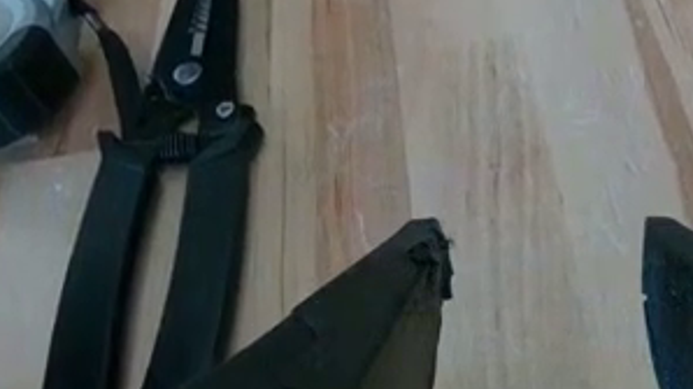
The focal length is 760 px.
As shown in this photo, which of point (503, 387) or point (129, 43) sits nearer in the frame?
point (503, 387)

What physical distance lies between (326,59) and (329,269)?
0.262ft

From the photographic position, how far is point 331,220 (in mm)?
228

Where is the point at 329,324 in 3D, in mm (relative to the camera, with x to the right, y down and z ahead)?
(-1, 12, 75)

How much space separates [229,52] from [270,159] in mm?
45

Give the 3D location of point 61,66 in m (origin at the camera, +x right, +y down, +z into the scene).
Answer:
(-0.092, -0.043, 0.266)

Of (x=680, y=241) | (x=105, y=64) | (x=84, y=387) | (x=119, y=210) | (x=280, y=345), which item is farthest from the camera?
(x=105, y=64)

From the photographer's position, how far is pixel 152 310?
0.224 m

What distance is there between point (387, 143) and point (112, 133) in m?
0.087

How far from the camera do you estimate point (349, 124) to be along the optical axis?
0.802ft

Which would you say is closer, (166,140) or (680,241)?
(680,241)

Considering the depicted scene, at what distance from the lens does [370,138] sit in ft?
0.786

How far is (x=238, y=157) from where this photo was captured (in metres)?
0.238

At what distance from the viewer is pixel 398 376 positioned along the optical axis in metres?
0.077

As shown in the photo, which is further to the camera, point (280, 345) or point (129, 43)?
point (129, 43)

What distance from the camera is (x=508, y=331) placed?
0.643 feet

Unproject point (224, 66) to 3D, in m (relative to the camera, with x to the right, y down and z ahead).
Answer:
(-0.040, -0.043, 0.259)

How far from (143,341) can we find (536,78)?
0.139 m

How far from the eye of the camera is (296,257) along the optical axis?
0.734ft

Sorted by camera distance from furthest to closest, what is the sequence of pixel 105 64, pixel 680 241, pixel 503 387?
pixel 105 64
pixel 503 387
pixel 680 241

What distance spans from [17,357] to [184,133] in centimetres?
7.6

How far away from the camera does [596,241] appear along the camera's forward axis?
0.202 metres

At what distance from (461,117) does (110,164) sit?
0.355ft
